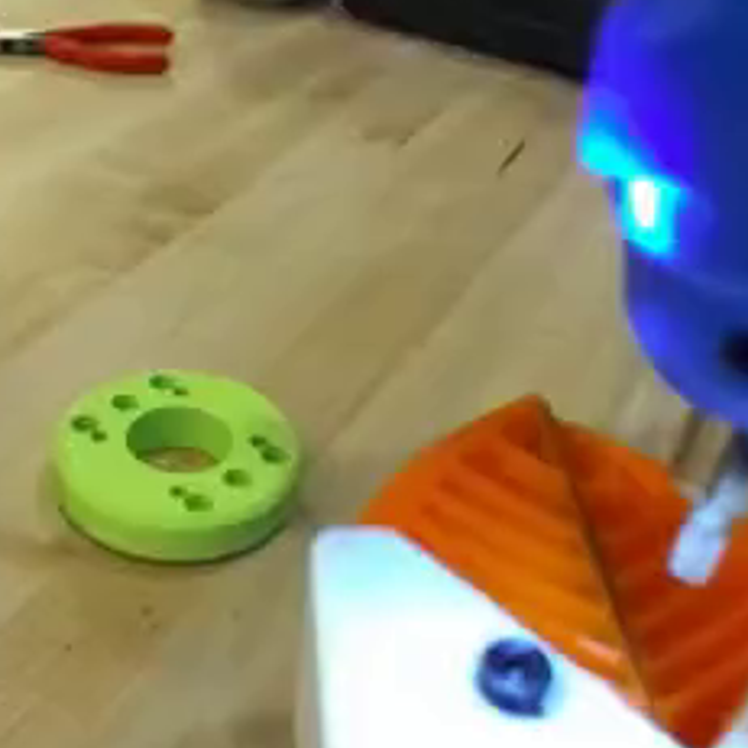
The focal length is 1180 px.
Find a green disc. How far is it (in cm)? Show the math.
Location: (176, 451)
Edges: (53, 466), (299, 466)
Size in the image = 299 - 53 = 246 px
Physical size ~ 8.5 cm
Distance from the camera = focal length * physical size / size in the image = 1180 * 8.5 / 246 = 40.8 cm
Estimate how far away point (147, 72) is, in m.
0.747
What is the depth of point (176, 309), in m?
0.528
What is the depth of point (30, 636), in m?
0.371
